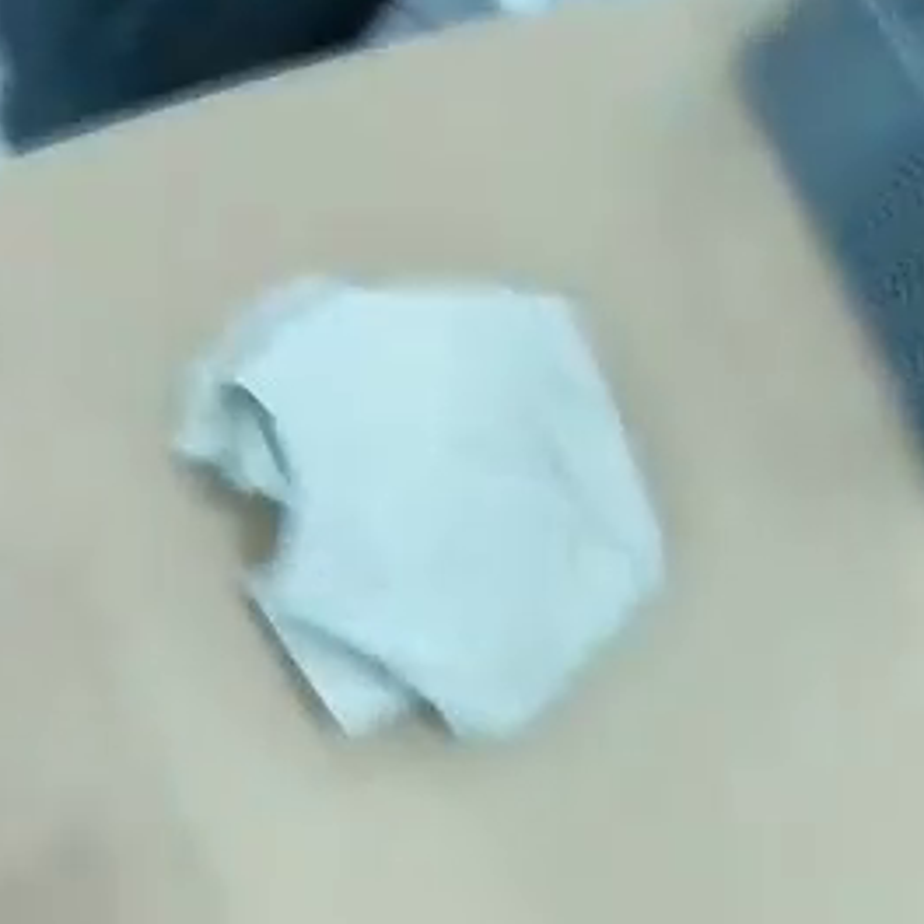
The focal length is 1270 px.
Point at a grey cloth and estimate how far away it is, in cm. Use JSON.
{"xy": [428, 425], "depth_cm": 49.2}
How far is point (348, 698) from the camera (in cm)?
50.1
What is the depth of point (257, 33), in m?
0.73
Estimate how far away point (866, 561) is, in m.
0.59
